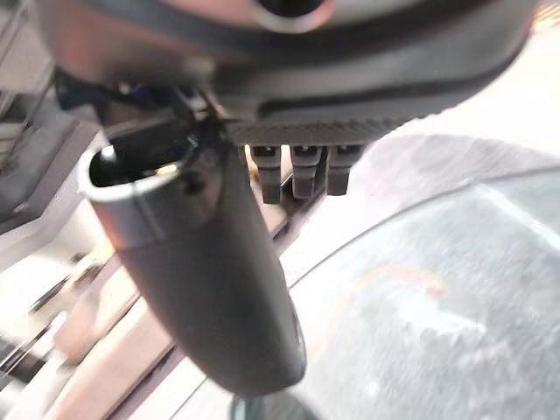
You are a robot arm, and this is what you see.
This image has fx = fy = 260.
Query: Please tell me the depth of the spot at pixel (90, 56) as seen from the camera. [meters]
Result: ~0.043 meters
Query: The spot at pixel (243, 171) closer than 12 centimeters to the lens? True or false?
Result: true
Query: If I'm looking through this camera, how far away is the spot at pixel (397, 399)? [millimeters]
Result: ~121 millimeters
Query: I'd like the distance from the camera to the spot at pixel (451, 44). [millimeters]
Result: ~43 millimeters
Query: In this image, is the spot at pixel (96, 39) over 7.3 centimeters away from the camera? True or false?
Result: false
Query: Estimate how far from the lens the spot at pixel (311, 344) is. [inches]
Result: ~7.9 inches
